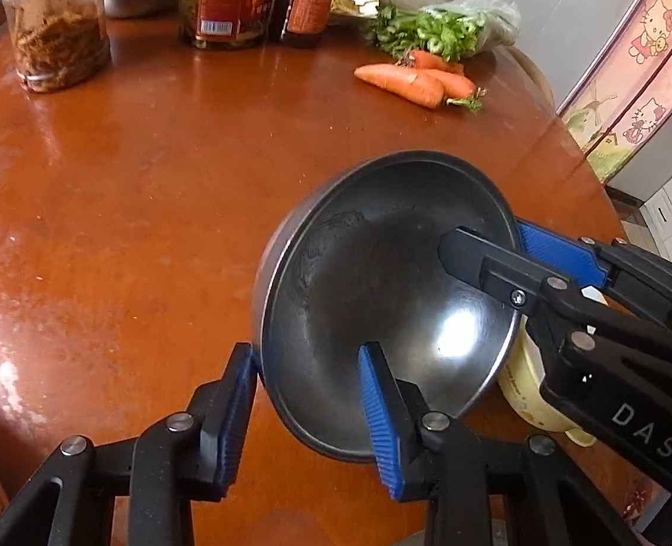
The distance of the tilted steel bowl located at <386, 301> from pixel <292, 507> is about 108 mm.
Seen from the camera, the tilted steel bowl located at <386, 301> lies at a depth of 156 mm.
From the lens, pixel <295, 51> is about 330 mm away.
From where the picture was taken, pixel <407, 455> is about 73 mm away.
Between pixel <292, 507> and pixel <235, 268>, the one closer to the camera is pixel <292, 507>.
